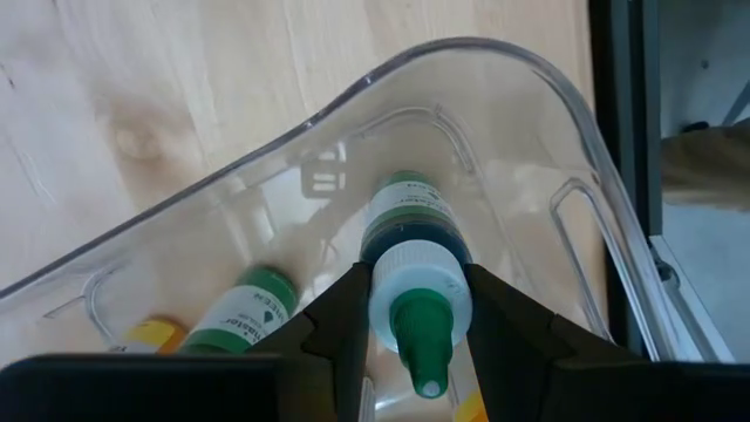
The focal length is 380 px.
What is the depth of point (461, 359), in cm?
17.4
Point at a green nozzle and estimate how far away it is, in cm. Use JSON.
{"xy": [420, 308], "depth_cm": 8.6}
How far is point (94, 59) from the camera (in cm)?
17.7
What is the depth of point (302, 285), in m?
0.205
